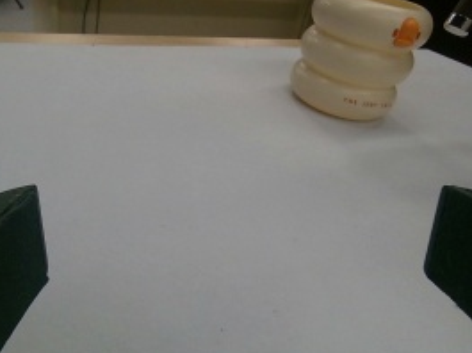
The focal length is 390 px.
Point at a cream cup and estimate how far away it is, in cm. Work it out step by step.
Pixel: (358, 54)
Endpoints: (304, 37), (411, 71)
Apparent size = √((411 − 304)² + (71 − 37)²) = 112 px
Physical size ≈ 9.8 cm
Distance from the camera = focal length × physical size / apparent size = 390 × 9.8 / 112 = 34.1 cm
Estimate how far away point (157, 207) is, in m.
0.218
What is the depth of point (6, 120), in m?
0.261
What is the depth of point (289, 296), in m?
0.183
